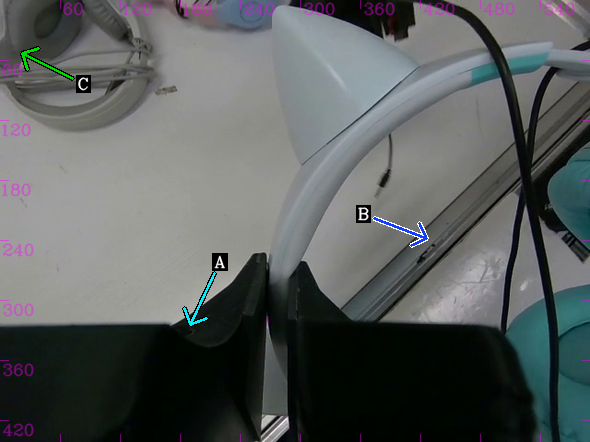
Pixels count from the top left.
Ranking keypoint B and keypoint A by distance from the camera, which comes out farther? keypoint B
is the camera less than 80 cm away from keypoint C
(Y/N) Y
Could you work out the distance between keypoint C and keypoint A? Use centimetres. 56.7 cm
